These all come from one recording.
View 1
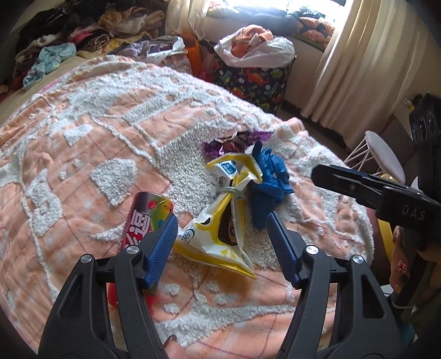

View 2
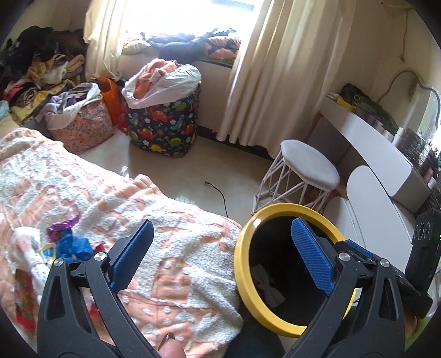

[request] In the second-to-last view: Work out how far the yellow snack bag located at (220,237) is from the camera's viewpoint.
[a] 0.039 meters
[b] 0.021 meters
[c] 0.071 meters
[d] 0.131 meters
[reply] [d] 0.131 meters
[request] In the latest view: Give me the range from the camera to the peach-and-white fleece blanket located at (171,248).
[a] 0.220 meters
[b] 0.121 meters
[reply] [a] 0.220 meters
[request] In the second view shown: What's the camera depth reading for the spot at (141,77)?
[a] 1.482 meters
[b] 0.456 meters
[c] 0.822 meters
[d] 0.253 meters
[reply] [c] 0.822 meters
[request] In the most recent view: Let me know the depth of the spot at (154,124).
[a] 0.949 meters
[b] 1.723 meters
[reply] [a] 0.949 meters
